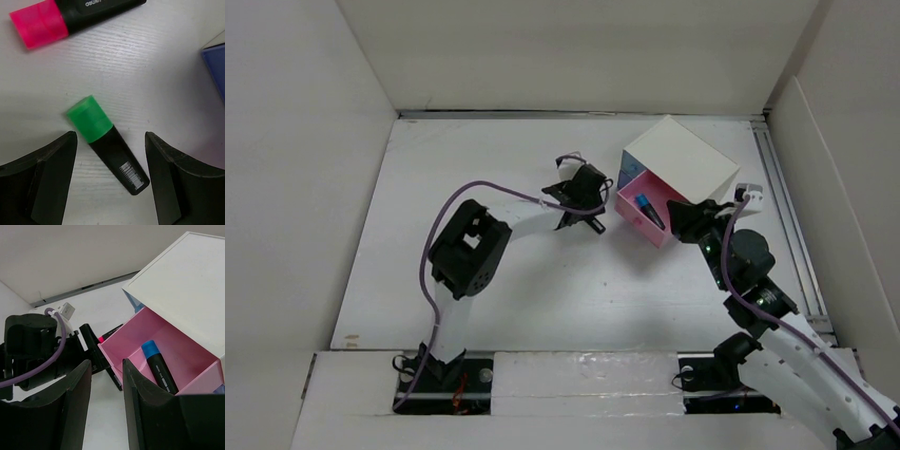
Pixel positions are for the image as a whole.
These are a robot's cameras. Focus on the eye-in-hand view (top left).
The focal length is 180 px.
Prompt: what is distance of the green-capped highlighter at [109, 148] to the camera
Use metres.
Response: 0.16 m

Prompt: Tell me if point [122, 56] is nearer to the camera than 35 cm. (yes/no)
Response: Yes

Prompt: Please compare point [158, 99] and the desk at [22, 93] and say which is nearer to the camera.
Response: The desk at [22, 93]

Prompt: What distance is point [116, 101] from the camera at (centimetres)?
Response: 17 cm

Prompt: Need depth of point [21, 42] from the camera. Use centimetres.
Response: 14 cm

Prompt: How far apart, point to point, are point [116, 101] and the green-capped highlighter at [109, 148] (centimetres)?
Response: 4 cm

